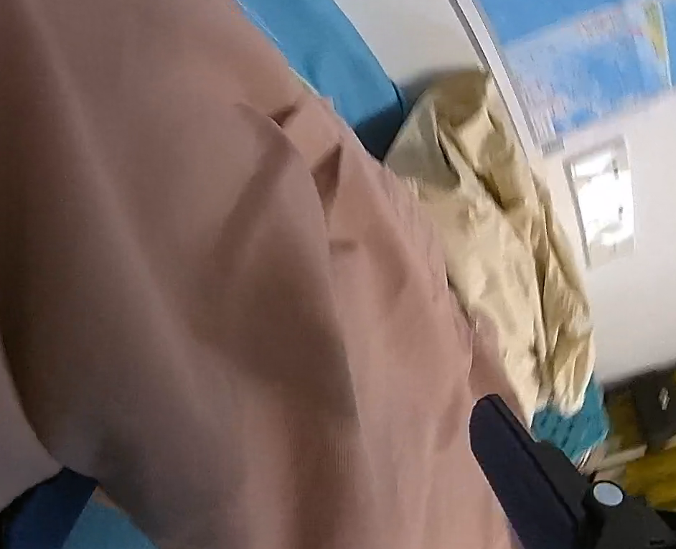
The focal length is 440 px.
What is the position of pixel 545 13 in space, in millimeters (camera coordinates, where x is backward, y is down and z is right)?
(-326, -238, 199)

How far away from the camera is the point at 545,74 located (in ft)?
1.249

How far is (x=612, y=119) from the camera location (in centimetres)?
41.6

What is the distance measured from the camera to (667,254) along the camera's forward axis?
1.986ft

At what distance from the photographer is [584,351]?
457 mm

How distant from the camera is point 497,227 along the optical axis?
1.222 ft

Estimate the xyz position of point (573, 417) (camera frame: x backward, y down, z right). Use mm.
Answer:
(-841, 307, 526)

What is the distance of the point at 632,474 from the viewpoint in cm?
96.6

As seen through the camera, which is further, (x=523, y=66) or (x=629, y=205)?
(x=629, y=205)

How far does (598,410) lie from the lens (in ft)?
2.664

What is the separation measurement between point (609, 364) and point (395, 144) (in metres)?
0.941

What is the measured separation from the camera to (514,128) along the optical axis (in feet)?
1.439

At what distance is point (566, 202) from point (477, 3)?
306mm

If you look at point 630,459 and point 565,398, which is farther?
point 630,459

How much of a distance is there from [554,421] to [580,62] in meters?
0.767

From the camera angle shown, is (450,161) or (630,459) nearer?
(450,161)

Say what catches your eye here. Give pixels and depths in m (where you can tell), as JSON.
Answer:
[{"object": "large dusty-pink garment", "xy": [115, 216]}, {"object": "crumpled pale-yellow garment", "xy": [496, 244], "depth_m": 0.372}]

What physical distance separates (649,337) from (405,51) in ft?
2.944
